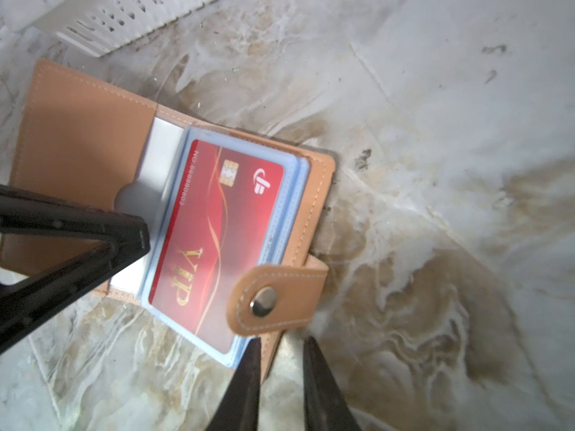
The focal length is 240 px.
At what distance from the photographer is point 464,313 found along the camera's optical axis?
0.292 feet

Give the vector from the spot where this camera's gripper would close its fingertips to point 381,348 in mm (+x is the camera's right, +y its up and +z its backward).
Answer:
(39, 1, -2)

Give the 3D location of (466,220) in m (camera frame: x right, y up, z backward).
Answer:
(0.066, -0.002, -0.090)

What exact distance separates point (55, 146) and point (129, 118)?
0.114 ft

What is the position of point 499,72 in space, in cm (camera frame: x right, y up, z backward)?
(7.7, 4.9, -9.0)

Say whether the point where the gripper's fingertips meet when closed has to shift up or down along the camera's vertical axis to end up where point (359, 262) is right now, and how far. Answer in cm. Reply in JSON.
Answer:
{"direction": "up", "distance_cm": 3.2}

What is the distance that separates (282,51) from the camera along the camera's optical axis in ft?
0.394

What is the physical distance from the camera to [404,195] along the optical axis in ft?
0.321

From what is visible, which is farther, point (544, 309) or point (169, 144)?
point (169, 144)

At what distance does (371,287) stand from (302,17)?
12.2 centimetres

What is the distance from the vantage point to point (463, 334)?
0.089 m

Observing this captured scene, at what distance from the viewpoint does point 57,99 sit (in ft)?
0.363

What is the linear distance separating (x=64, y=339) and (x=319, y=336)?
179 mm

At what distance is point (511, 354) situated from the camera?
84 millimetres

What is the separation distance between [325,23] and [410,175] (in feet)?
0.254

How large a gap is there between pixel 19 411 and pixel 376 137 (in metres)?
0.297

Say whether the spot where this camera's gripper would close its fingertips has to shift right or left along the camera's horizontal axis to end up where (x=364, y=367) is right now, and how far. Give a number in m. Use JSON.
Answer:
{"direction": "right", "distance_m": 0.033}

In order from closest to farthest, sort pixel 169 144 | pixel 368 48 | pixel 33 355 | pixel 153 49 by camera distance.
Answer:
1. pixel 368 48
2. pixel 169 144
3. pixel 153 49
4. pixel 33 355

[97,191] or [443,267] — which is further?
[97,191]

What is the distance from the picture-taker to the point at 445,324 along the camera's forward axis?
91 mm

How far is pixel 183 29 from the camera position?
143 millimetres

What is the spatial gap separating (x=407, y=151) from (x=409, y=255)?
0.128 ft

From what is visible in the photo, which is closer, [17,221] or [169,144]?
[17,221]

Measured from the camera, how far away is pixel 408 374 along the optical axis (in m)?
0.094

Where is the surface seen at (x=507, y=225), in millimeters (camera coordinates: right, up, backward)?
(77, -3, -86)

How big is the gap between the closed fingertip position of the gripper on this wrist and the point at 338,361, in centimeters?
2.5

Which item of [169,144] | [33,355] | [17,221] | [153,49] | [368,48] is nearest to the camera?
[17,221]
